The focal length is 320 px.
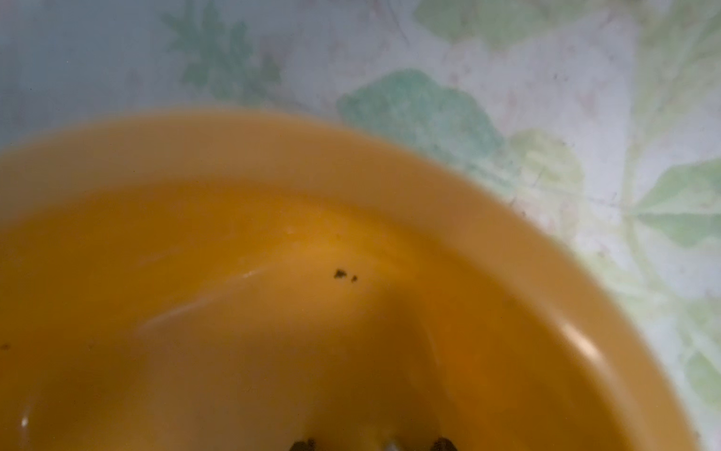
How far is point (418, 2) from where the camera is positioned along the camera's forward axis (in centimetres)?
9.0

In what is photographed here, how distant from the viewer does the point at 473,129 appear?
8.9 cm

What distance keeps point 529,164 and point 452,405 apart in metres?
0.067

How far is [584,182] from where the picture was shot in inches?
3.46

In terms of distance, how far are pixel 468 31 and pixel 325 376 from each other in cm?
9.7

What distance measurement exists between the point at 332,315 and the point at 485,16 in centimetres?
8.6

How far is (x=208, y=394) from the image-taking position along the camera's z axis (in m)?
0.090

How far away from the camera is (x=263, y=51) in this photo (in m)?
0.092

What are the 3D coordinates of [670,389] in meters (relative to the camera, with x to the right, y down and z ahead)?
(0.092, 0.045, 0.086)

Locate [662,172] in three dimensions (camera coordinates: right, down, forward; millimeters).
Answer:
(83, -13, 87)

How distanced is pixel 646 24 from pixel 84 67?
14.9cm

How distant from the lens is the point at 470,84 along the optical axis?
0.292ft

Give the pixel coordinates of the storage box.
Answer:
[270,143]

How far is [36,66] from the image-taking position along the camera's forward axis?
95 mm

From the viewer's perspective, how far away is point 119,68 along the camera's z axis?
0.094 metres
